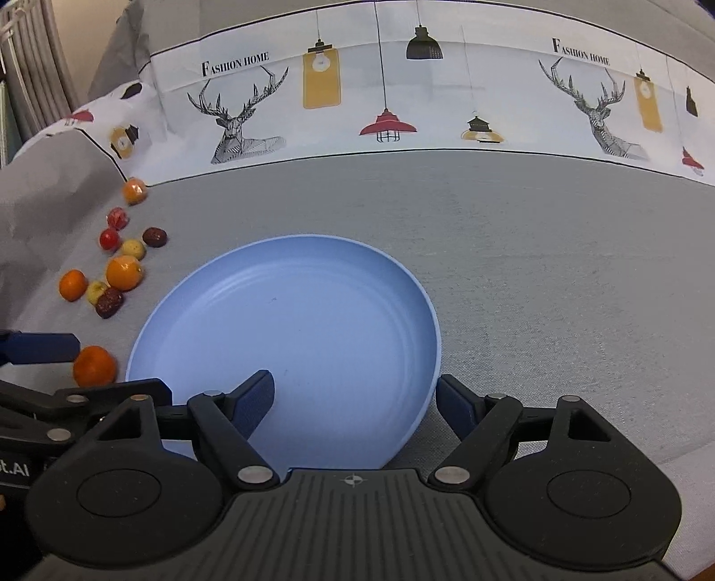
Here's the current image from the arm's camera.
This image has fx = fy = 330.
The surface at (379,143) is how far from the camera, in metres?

0.421 metres.

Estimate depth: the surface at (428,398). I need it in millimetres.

152 millimetres.

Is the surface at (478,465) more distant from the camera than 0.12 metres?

No.

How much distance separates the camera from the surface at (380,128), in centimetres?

44.1 centimetres.

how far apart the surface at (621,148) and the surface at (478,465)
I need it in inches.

23.6 inches.

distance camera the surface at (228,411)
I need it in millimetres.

96 millimetres.

